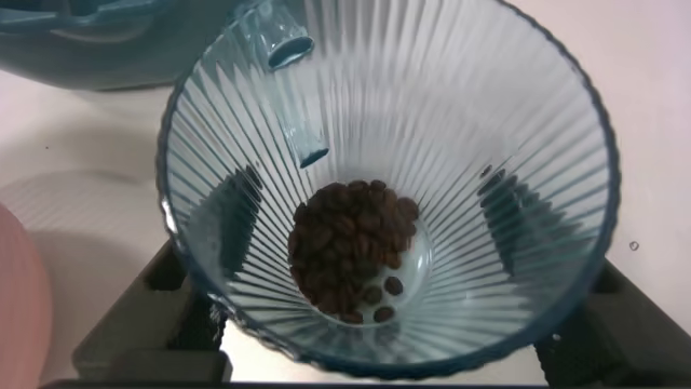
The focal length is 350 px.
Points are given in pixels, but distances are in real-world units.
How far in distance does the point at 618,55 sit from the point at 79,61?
0.29 metres

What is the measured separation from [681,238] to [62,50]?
0.958 feet

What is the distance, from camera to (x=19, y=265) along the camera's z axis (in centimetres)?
11.4

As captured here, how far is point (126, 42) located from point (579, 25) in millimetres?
256

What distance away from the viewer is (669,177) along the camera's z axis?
185mm

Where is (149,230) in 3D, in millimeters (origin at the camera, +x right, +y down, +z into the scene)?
(-95, 16, 170)

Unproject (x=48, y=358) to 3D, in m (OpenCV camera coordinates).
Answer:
(-0.126, 0.068, 0.148)

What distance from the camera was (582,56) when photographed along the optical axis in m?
0.21

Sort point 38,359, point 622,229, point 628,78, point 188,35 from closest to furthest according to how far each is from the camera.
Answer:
point 38,359 → point 188,35 → point 622,229 → point 628,78

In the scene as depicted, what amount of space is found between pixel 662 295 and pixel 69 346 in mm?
269

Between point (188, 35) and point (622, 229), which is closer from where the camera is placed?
point (188, 35)

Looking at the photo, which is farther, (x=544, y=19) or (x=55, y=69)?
(x=544, y=19)

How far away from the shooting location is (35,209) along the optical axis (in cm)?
17.3

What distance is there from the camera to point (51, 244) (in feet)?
0.55

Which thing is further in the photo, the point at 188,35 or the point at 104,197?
the point at 104,197

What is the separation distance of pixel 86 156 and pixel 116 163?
0.057ft

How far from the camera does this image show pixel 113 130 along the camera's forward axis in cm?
19.0

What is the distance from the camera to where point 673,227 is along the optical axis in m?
0.17

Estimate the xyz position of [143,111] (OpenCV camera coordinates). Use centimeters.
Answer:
(-11.2, -4.8, 19.4)

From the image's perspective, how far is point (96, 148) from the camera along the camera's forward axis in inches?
7.32

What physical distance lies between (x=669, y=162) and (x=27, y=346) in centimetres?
29.8

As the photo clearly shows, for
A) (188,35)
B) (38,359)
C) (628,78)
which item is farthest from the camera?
(628,78)

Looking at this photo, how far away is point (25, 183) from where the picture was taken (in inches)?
7.02
